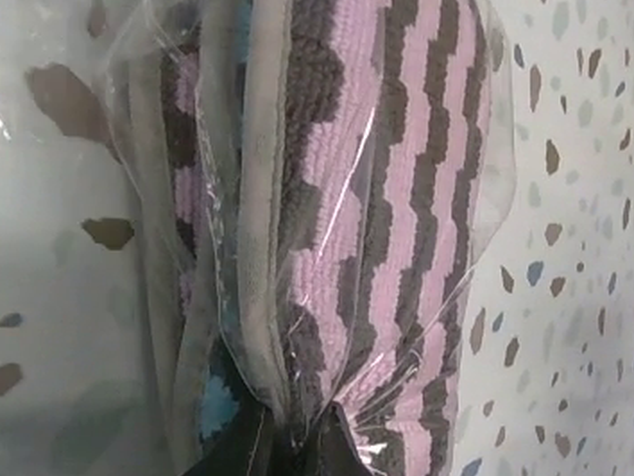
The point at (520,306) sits 0.334 m from the camera.
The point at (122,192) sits 0.163 m from the camera.
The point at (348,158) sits 0.141 m from the camera.
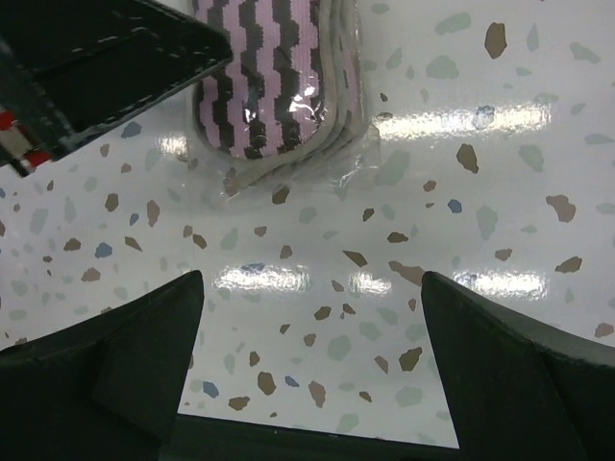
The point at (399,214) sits 0.251 m from the camera.
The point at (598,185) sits 0.221 m from the camera.
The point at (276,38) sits 0.199 m from the camera.
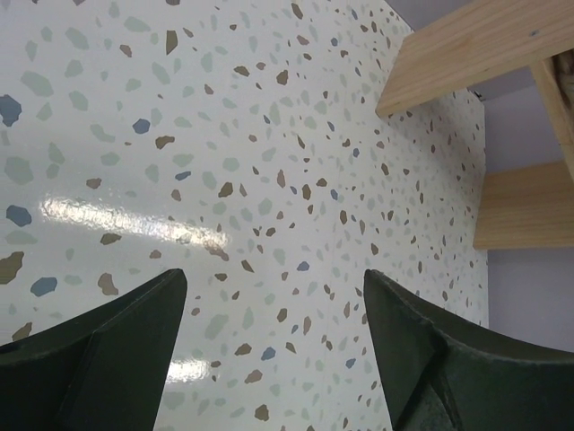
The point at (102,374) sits 0.081 m from the camera.
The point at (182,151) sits 0.320 m from the camera.
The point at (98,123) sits 0.275 m from the camera.
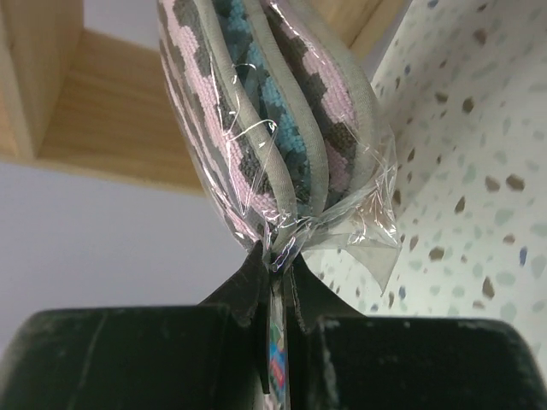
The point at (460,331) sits 0.032 m from the camera.
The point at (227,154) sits 0.115 m from the camera.
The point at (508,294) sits 0.308 m from the camera.
